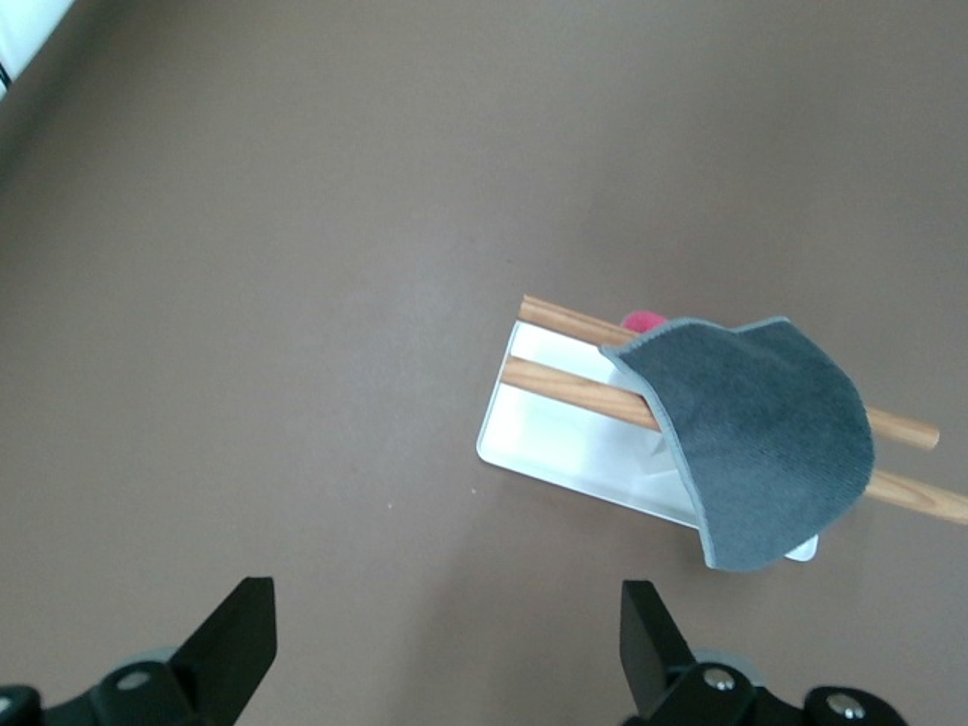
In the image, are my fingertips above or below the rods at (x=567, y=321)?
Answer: below
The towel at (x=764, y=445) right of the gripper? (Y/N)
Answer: Y
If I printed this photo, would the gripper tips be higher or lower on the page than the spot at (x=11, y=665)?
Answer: higher
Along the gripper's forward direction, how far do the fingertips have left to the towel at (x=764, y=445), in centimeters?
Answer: 10.2 cm
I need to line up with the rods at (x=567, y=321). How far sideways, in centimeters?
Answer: 5.2 cm to the right
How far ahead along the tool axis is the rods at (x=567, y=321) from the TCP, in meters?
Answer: 0.153 m
